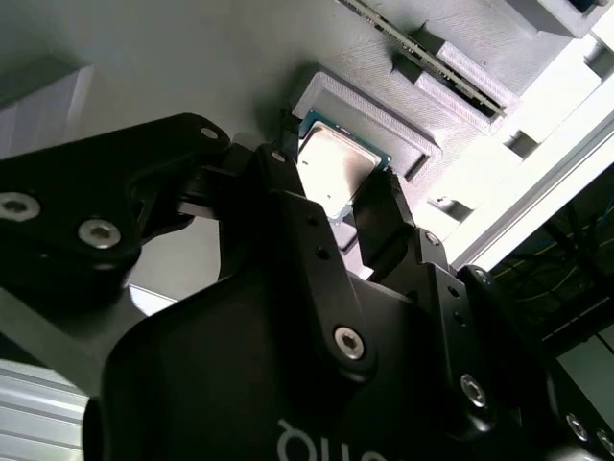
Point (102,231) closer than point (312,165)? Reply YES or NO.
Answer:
YES
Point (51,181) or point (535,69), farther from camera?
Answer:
point (535,69)
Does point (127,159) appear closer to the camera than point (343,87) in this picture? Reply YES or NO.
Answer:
YES
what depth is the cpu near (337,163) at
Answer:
approximately 14.9 centimeters
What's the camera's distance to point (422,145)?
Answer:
approximately 14.8 centimeters
